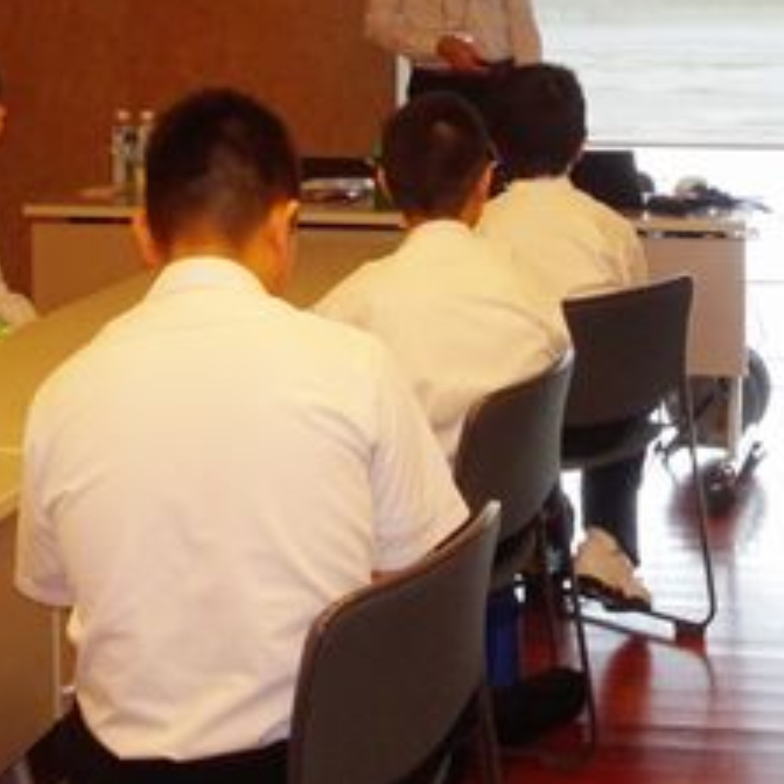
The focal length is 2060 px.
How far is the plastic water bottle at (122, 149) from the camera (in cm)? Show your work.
Edge pixels: (123, 107), (125, 202)
Physical span ≈ 27.8 cm
Apparent span = √((125 - 123)² + (202 - 107)²) = 95 px
Distance from the camera = focal length · physical span / apparent span = 2060 · 27.8 / 95 = 602.8 cm
